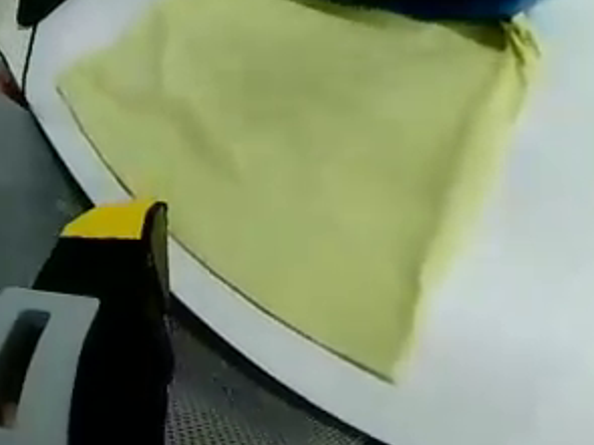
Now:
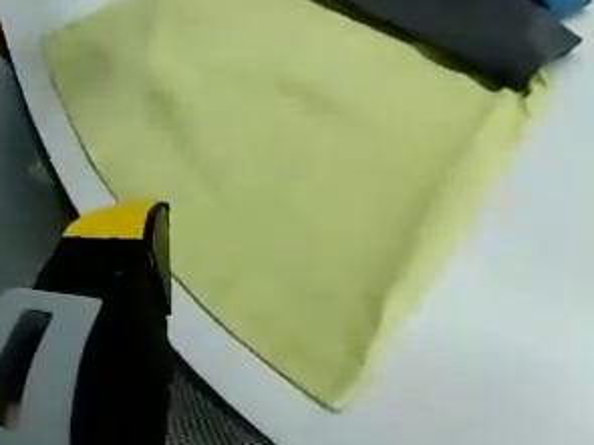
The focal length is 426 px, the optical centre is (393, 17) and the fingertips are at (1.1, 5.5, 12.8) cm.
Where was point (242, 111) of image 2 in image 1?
[260, 117]
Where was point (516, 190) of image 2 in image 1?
[524, 154]
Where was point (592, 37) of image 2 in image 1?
[580, 4]
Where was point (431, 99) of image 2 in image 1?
[433, 80]
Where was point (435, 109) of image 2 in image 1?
[439, 89]
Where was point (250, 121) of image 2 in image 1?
[269, 125]
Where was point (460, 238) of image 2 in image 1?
[478, 206]
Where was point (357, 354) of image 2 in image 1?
[403, 327]
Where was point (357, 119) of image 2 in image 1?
[368, 109]
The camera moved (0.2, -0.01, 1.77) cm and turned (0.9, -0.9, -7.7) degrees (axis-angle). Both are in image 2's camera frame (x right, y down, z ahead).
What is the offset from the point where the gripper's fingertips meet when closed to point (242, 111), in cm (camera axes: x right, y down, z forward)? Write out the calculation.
Match in image 1: (260, 117)
Lens distortion: too large to triangulate
Depth by eye ≈ 24.9 cm
Right of the camera ≈ -9.4 cm
Down from the camera ≈ 5.8 cm
From the fingertips = (right, down, depth) - fingertips = (-9.4, 5.8, 24.9) - (1.1, 5.5, 12.8) = (-10.5, 0.3, 12.1) cm
Between the fingers? no
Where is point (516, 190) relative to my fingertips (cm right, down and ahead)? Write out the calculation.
Match in image 1: (524, 154)
Lens distortion: too large to triangulate
Depth by eye ≈ 20.8 cm
Right of the camera ≈ 6.6 cm
Down from the camera ≈ 9.2 cm
From the fingertips = (right, down, depth) - fingertips = (6.6, 9.2, 20.8) - (1.1, 5.5, 12.8) = (5.5, 3.7, 8.0) cm
Between the fingers? no
